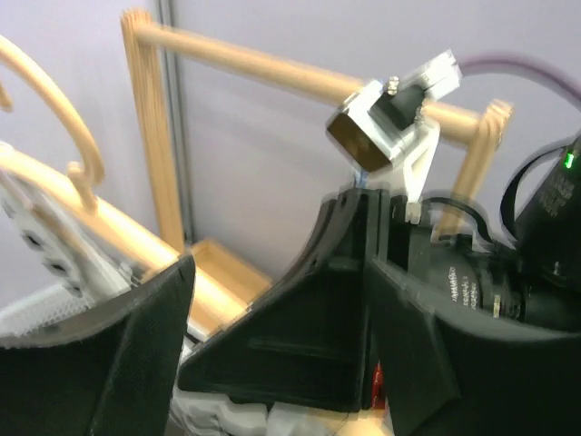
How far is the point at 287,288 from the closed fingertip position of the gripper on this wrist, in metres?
0.018

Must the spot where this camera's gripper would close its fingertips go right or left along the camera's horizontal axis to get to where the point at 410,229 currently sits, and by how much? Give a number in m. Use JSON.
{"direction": "right", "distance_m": 0.056}

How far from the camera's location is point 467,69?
17.94 inches

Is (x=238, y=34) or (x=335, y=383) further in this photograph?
(x=238, y=34)

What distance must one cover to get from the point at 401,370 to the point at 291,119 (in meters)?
0.604

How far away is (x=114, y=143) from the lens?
761 millimetres

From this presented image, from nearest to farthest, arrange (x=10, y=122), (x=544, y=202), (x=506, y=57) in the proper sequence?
(x=544, y=202) → (x=506, y=57) → (x=10, y=122)

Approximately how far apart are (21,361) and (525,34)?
0.526m

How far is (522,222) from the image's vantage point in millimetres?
161

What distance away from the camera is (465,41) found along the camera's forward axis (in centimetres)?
44.4

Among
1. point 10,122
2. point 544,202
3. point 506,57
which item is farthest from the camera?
point 10,122

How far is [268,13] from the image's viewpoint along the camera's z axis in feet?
1.963

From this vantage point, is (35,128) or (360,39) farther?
(35,128)

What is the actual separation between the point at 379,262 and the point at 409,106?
0.285 feet

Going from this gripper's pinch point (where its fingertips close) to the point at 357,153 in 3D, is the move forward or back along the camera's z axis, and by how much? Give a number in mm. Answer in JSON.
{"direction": "forward", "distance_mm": 51}

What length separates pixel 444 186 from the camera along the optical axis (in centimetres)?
54.2

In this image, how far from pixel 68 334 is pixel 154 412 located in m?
0.045

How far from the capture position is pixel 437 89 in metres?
0.174

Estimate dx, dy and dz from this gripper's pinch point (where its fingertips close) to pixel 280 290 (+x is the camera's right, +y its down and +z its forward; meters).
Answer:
(-0.002, 0.014, 0.014)

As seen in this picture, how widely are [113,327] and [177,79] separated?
2.697ft

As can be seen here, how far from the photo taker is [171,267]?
12.8cm

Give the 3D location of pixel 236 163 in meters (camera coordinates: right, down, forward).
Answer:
(-0.124, -0.129, 0.809)

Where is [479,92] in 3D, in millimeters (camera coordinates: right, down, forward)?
(244, -166, 458)

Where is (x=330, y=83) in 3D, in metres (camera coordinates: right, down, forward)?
(0.041, -0.140, 0.365)

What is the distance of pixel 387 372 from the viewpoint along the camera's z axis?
0.121 m

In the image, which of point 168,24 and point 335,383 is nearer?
point 335,383

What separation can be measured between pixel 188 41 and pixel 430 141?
16.47 inches
